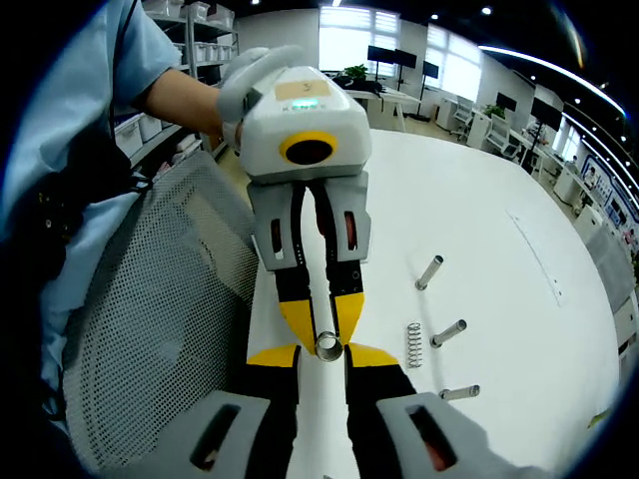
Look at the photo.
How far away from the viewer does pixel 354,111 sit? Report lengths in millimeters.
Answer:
79
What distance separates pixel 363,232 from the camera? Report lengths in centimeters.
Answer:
14.3
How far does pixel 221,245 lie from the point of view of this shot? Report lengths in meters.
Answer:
0.280
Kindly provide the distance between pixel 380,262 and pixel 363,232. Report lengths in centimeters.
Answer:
15.7
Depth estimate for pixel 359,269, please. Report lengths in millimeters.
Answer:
142
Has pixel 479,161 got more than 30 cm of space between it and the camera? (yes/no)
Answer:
Yes
